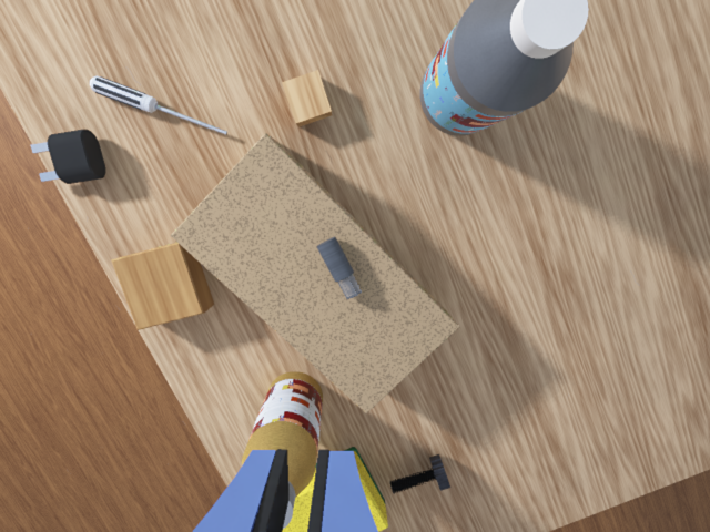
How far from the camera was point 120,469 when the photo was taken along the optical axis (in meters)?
1.158

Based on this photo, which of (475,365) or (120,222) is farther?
(475,365)

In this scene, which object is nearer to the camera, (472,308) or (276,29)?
(276,29)

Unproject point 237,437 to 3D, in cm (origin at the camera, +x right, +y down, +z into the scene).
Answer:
(-11.0, 16.0, 38.0)

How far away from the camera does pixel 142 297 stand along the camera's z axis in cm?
32.4

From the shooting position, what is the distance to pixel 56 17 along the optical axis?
0.312 metres

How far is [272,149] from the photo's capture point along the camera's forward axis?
0.910 feet

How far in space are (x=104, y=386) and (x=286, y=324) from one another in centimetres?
106.9

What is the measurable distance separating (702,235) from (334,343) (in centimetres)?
33.5

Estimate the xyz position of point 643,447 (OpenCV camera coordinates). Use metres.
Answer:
(0.279, 0.175, 0.392)

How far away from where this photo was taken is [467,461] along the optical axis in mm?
390

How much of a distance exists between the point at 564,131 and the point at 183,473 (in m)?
1.278

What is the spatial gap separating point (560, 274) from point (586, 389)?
11.6cm

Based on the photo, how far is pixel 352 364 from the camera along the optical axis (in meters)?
0.307

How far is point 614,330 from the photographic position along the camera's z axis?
369 mm

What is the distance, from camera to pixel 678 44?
1.069ft

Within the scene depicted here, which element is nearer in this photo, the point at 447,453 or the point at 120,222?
the point at 120,222

